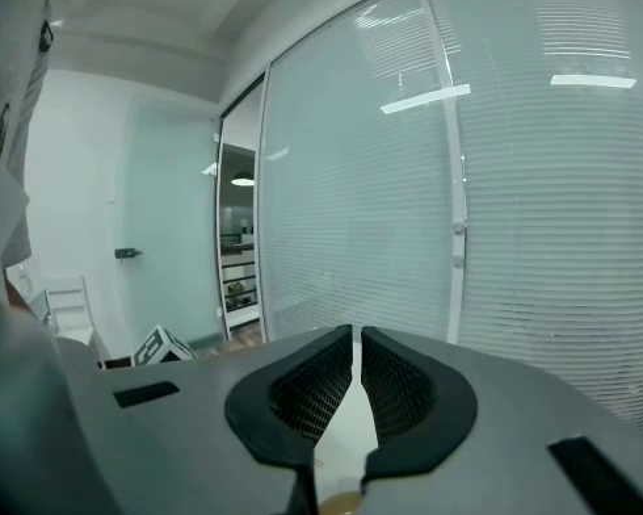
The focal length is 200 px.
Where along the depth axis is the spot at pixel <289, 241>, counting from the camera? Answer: 108.4 cm
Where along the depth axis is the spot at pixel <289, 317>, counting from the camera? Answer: 117.7 cm
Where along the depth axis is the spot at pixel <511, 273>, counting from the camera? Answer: 41.9 cm
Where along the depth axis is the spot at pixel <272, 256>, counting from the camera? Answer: 121.2 cm
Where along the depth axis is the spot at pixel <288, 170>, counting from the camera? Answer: 103.0 cm
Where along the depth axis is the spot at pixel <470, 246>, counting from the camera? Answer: 49.3 cm
